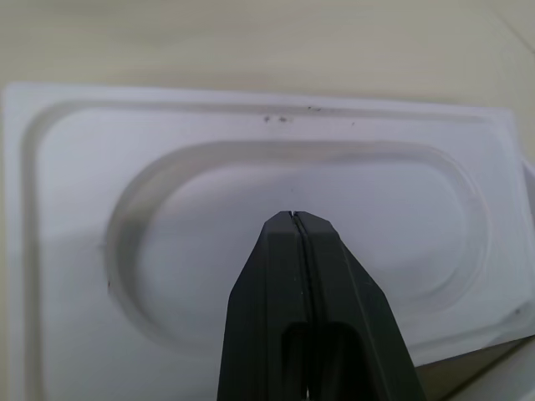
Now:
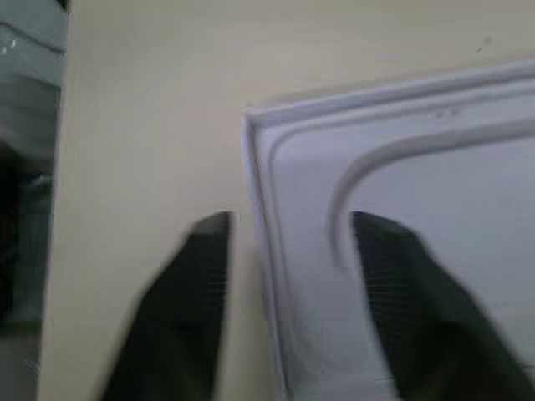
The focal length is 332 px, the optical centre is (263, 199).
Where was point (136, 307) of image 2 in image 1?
on the gripper
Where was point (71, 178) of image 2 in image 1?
out of view
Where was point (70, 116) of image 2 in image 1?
out of view
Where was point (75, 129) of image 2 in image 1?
out of view
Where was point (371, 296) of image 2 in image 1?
on the gripper
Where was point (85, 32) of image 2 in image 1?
out of view
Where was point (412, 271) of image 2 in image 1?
on the gripper
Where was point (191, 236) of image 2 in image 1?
on the gripper
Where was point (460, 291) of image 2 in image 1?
on the gripper
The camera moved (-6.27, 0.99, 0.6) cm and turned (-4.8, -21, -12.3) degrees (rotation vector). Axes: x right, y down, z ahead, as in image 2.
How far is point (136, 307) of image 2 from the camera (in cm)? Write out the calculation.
In image 1: it moves with the camera, so can't triangulate
Depth by eye ≈ 6.7 cm
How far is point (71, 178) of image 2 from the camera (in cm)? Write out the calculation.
In image 1: out of view, so can't triangulate
Depth by eye ≈ 13.6 cm
